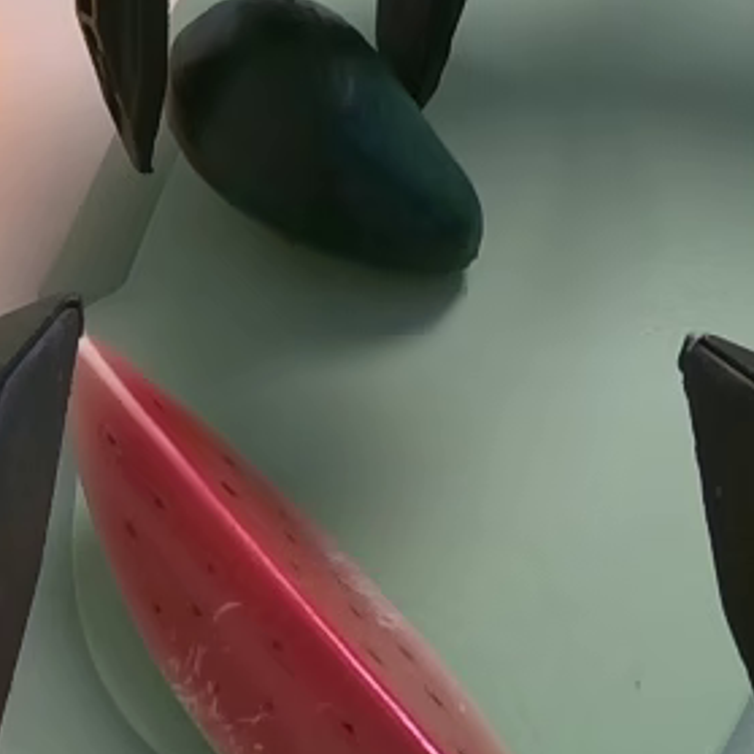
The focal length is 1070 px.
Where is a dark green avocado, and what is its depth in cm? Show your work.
Position in the image: (290, 117)
Edges: (195, 20), (445, 271)
Size in the image = √((445 − 195)² + (271 − 20)²) = 354 px
Real size ≈ 9.4 cm
Distance from the camera = focal length × real size / size in the image = 1070 × 9.4 / 354 = 28.4 cm
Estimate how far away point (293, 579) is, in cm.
19.8
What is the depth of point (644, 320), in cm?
28.7
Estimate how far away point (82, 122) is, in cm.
33.7
